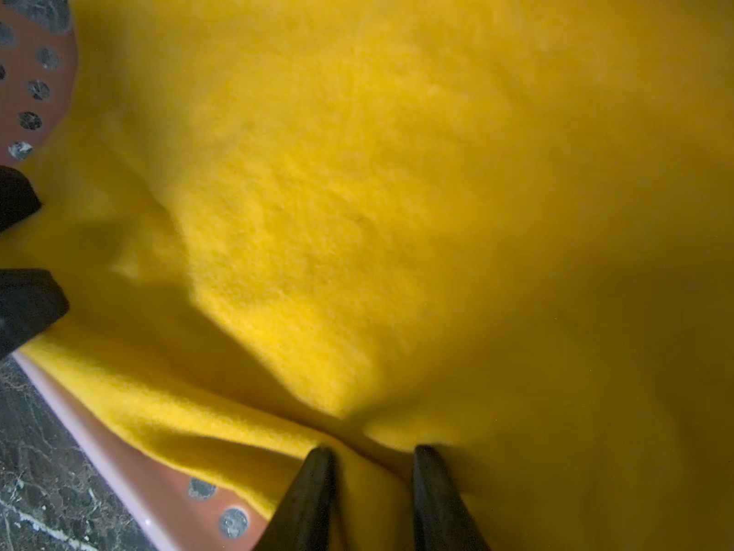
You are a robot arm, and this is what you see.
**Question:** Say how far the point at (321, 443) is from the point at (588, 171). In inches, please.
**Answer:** 4 in

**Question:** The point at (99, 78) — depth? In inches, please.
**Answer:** 5 in

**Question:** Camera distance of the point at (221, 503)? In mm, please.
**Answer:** 98 mm

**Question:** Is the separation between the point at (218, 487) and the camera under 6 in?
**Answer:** Yes

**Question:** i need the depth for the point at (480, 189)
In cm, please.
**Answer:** 9 cm

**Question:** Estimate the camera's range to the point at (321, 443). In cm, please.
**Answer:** 9 cm

